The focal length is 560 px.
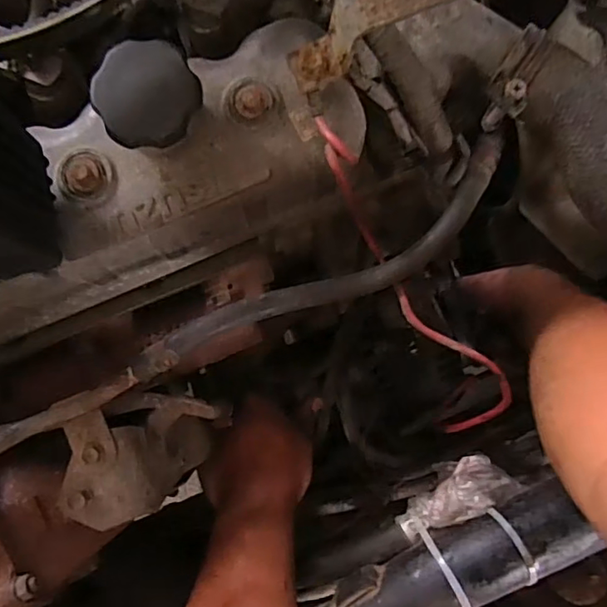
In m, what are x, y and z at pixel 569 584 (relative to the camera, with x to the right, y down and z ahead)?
(0.191, 0.204, 0.403)

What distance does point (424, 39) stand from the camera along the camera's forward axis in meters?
0.329

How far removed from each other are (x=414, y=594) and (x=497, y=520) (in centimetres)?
7.1

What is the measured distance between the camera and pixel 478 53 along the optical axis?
1.082 feet

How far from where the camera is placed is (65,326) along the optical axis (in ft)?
1.234

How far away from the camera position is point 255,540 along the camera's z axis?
378 millimetres

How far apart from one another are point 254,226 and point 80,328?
0.463ft

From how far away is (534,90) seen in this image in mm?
323

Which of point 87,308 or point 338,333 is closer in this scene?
point 87,308

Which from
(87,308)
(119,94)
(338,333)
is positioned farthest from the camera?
(338,333)

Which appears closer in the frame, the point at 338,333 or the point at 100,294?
the point at 100,294

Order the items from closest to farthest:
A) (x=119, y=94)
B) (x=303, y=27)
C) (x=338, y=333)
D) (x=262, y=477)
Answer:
1. (x=119, y=94)
2. (x=303, y=27)
3. (x=262, y=477)
4. (x=338, y=333)

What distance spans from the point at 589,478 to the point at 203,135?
28.1cm

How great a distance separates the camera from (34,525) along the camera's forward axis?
31.5cm

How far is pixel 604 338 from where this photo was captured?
1.109ft

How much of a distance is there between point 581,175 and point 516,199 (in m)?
0.209

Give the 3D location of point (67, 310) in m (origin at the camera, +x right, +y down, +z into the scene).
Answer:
(-0.161, 0.005, 0.371)

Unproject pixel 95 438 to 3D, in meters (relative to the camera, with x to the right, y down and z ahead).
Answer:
(-0.125, 0.081, 0.323)

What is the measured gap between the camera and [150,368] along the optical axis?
1.034 ft

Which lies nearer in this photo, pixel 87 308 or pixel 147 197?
pixel 147 197

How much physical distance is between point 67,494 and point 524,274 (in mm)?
397

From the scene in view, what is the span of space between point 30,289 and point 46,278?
15mm

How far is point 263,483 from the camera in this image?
0.414 metres
